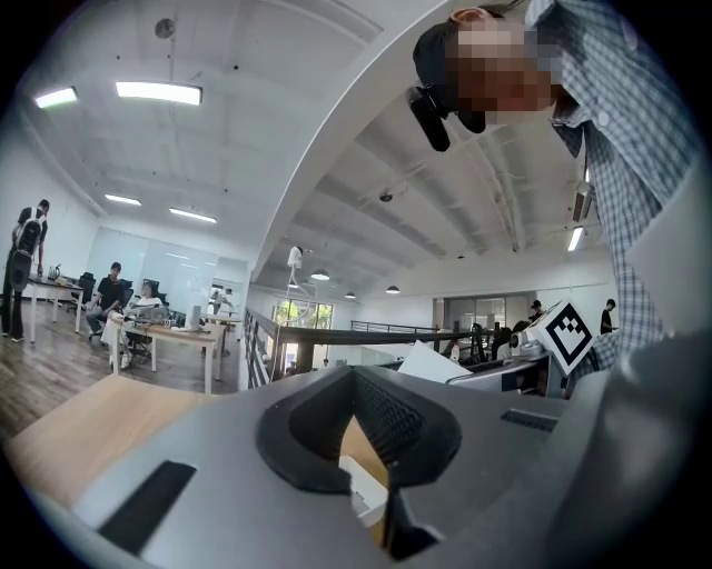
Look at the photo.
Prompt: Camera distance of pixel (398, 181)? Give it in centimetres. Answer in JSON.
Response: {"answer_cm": 263}

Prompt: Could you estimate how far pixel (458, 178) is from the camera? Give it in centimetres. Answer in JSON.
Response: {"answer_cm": 240}

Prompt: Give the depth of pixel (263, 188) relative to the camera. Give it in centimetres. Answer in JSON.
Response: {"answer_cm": 322}

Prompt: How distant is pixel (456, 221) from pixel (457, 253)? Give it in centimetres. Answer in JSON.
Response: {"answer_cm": 217}

